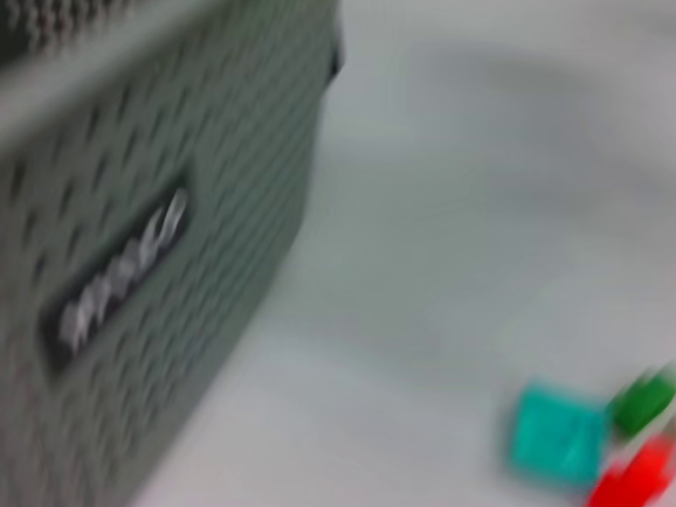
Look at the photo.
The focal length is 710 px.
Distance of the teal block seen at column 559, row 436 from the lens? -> 26.8 cm
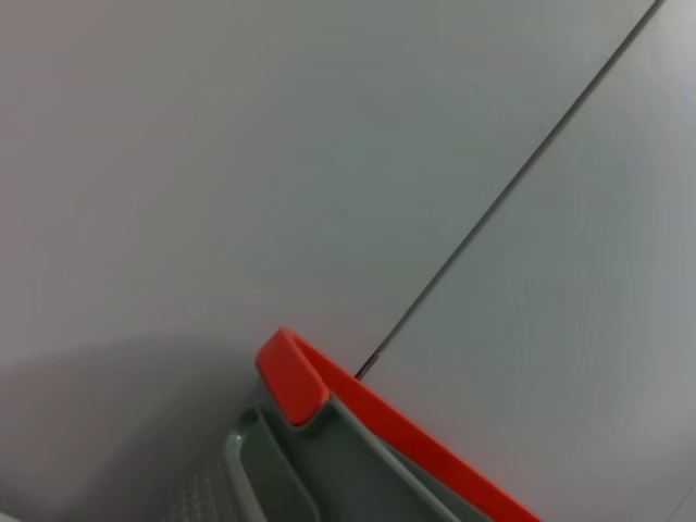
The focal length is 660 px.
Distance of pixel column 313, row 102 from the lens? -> 43.8 cm
